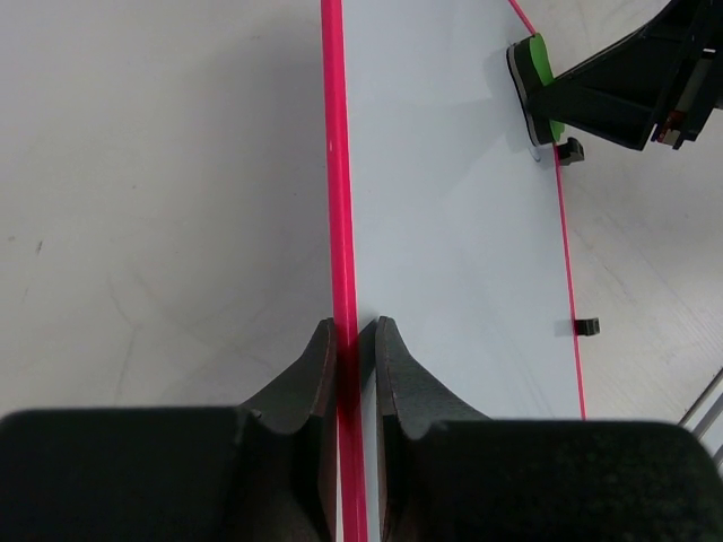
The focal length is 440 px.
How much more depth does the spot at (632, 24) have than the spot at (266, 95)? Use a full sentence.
Depth-wise, the spot at (632, 24) exceeds the spot at (266, 95) by 6.4 cm.
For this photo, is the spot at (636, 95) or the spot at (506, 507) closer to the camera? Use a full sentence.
From the camera's viewpoint, the closer of the spot at (636, 95) and the spot at (506, 507) is the spot at (506, 507).
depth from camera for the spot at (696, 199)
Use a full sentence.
Seen from the camera, the spot at (696, 199) lies at a depth of 40.3 cm.
